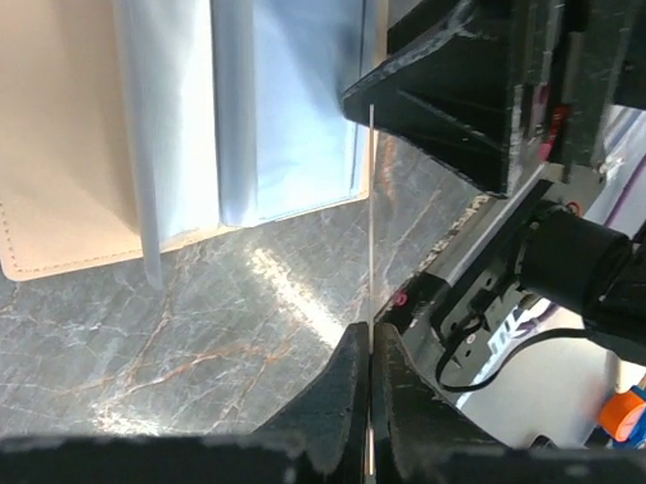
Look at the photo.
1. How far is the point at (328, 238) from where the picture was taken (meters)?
Approx. 0.275 meters.
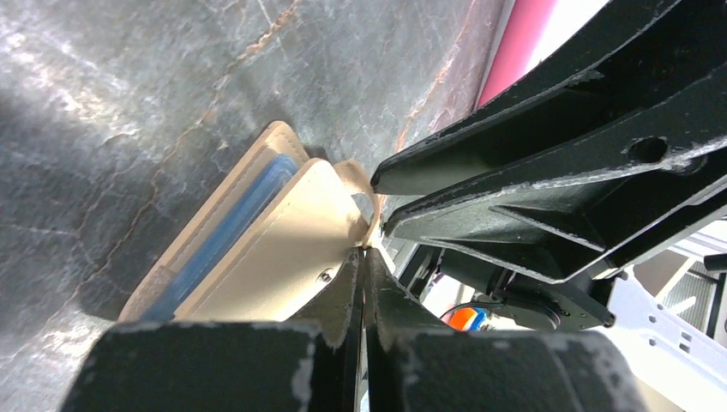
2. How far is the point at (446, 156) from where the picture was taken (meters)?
Approx. 0.136 meters.
